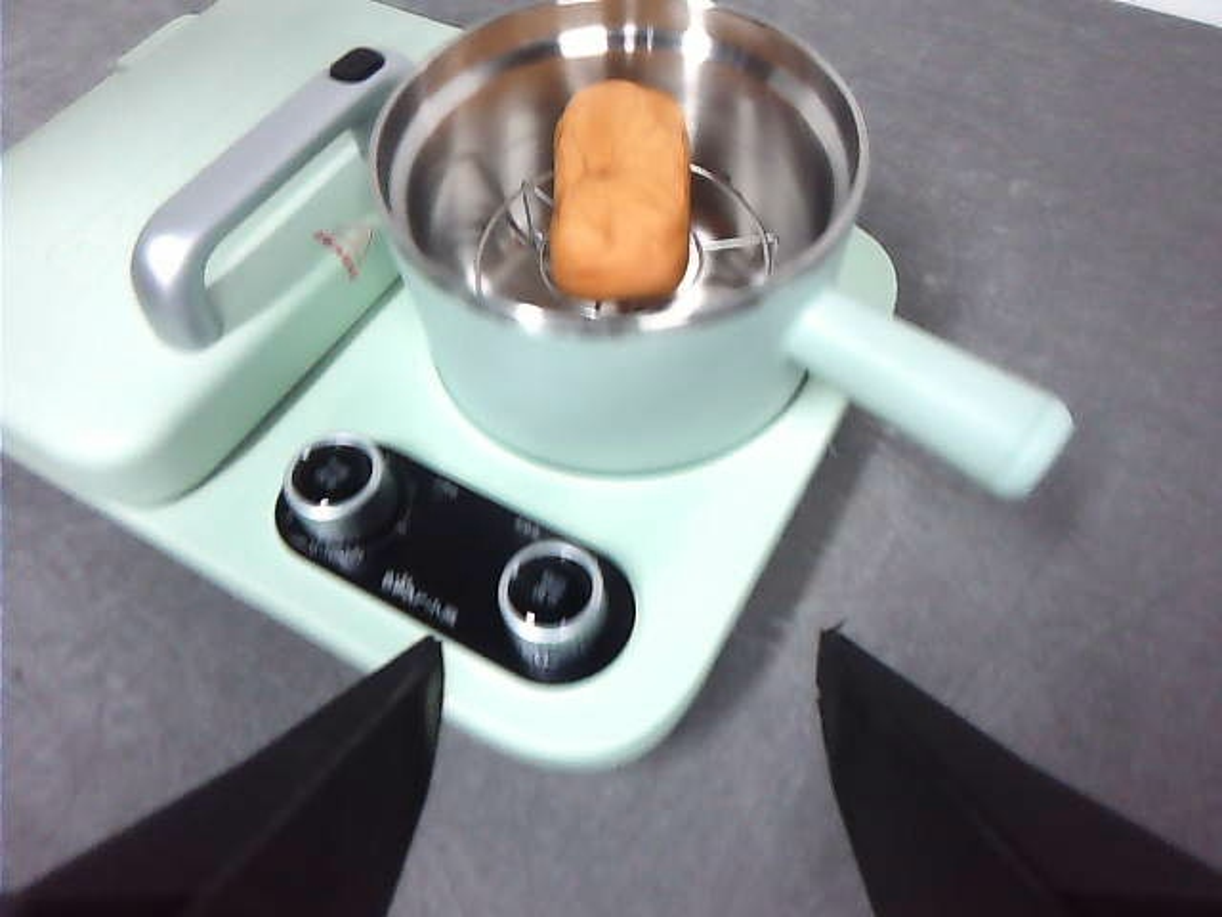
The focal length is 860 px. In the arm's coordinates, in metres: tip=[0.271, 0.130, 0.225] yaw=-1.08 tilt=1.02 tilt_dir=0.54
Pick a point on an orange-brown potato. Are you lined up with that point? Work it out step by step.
Orange-brown potato: pixel (615, 186)
Spot straight below the gripper: (671, 914)
Error right in the picture ≈ -0.009 m
Error up in the picture ≈ 0.180 m
Picture right, in the arm's axes = (cos(yaw), sin(yaw)) = (cos(-1.08), sin(-1.08)) = (0.471, -0.882)
Picture up, in the arm's axes = (-sin(yaw), cos(yaw)) = (0.882, 0.471)
Move = error right × picture right + error up × picture up = -0.009 × (0.471, -0.882) + 0.180 × (0.882, 0.471) = (0.155, 0.093) m
New position = tip + move = (0.271, 0.130) + (0.155, 0.093) = (0.426, 0.223) m
Distance to move = √(0.155² + 0.093²) = 0.181 m
Lined up (within 0.02 m)? 0.181 ≥ 0.02, so no
